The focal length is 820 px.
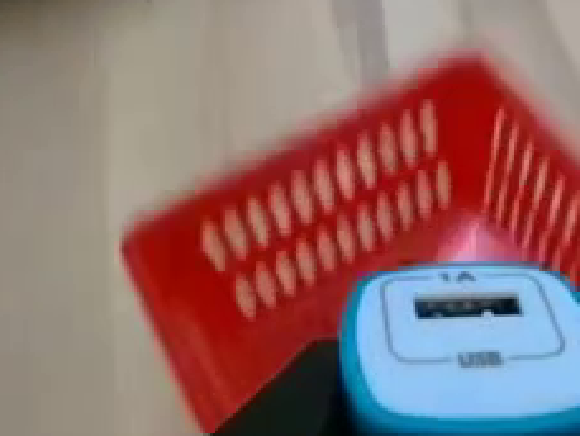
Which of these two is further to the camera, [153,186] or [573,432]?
[153,186]

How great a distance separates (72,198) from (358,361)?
0.234 meters

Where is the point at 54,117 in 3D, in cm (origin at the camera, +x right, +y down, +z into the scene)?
(-8.8, -3.8, 32.8)

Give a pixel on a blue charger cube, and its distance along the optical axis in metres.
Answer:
[477, 416], 0.078 metres

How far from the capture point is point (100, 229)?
29.5 cm

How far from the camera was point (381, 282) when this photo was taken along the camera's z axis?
0.099 metres

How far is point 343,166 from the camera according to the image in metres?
0.231

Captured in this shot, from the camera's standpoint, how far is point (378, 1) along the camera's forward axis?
0.323 metres

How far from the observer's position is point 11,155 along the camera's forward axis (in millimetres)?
322

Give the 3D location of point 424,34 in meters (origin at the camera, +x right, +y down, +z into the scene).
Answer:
(0.051, -0.069, 0.308)

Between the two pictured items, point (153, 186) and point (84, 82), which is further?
point (84, 82)

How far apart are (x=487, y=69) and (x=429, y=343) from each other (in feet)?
0.483

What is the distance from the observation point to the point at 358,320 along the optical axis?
9.3 centimetres

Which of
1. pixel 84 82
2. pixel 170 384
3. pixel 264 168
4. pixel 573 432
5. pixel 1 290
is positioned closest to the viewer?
pixel 573 432

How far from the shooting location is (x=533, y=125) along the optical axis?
0.211 m

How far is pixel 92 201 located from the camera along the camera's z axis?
30.2 centimetres

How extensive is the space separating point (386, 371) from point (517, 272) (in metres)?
0.024
